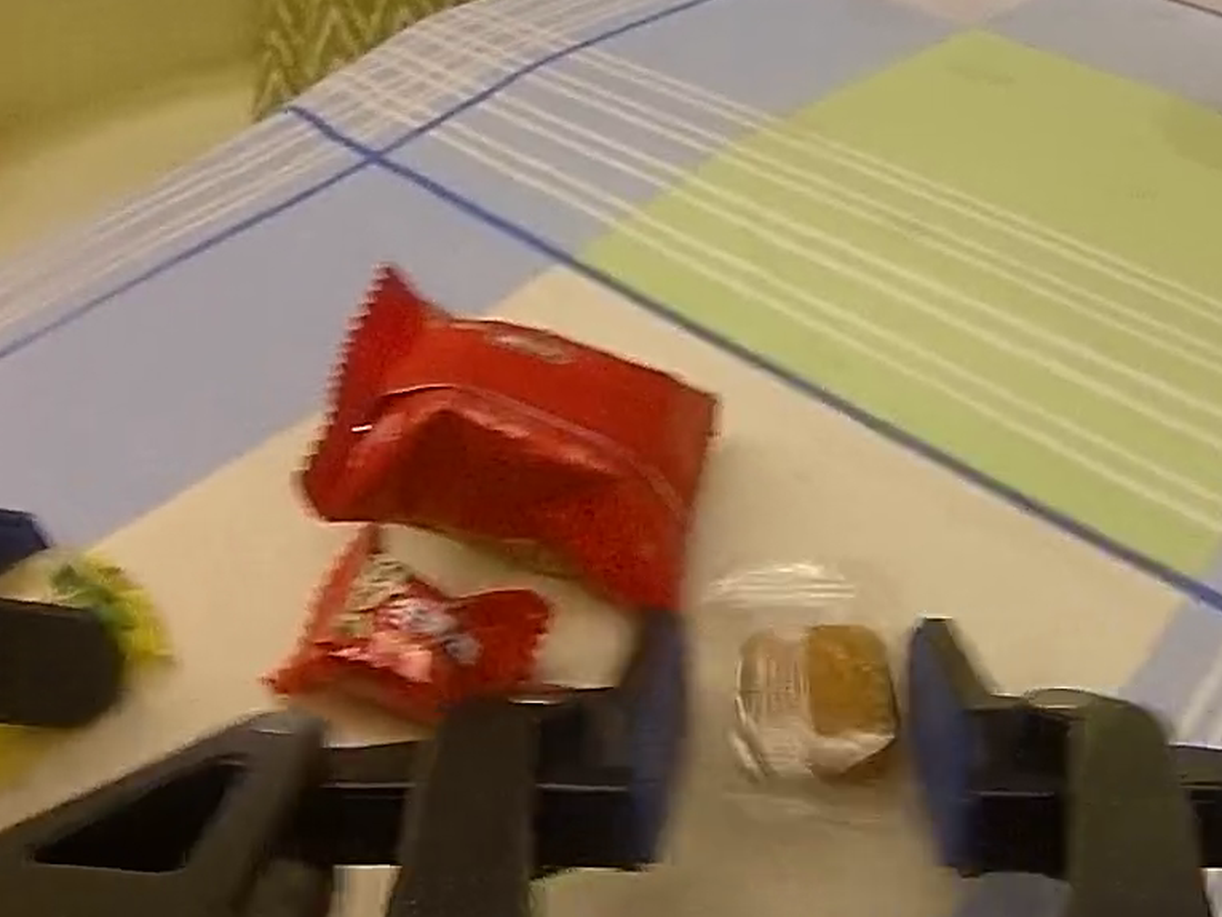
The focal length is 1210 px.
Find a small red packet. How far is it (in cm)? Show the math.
Pixel: (545, 449)
Opposite edges: (335, 385), (690, 508)
Span in pixels = √((690 − 335)² + (508 − 385)²) = 376 px
Real span ≈ 5.7 cm
Distance = focal length × real span ÷ span in pixels = 1210 × 5.7 ÷ 376 = 18.3 cm
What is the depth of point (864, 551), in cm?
19.3
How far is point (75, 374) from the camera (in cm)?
22.4
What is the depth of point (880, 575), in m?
0.189
